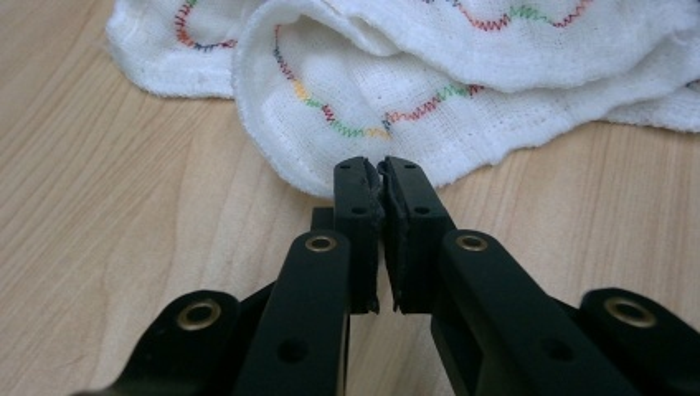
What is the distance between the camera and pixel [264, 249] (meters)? I'd say 0.124 m.
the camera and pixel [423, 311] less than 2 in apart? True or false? False
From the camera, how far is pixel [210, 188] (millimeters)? About 135 mm from the camera.
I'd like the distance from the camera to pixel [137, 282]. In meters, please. It's roughly 0.121 m from the lens.
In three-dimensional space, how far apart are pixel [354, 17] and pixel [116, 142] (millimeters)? Roughly 107 mm.
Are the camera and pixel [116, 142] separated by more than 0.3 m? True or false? False
